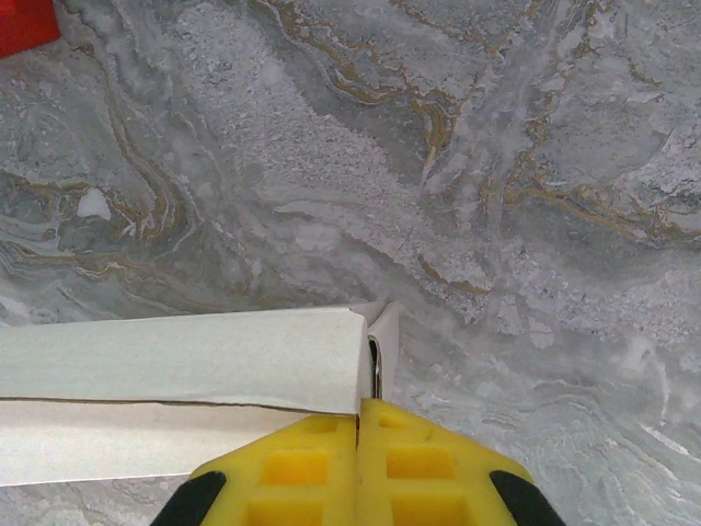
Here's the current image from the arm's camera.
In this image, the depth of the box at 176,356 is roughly 9.8 centimetres.
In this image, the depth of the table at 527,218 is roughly 21.6 centimetres.
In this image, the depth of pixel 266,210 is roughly 23.3 centimetres.
